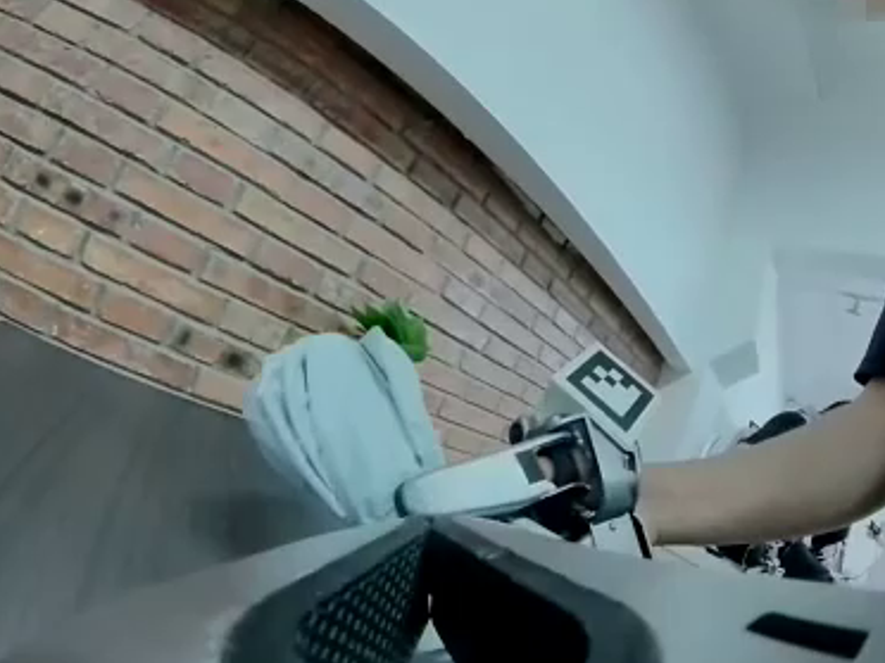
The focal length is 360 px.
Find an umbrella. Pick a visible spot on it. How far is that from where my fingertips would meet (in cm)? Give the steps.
Where the fingertips would meet: at (454, 511), depth: about 11.0 cm
Umbrella: at (339, 424), depth: about 18.1 cm
Ahead = object depth - fingertip depth = 18.1 - 11.0 = 7.1 cm
Right of the fingertips: about -5.5 cm
Down from the fingertips: about -1.3 cm
Total distance = sqrt(ahead^2 + right^2 + down^2) = sqrt(7.1^2 + (-5.5)^2 + (-1.3)^2) = 9.1 cm
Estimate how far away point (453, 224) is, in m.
0.755
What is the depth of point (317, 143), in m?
0.575
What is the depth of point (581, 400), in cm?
20.8
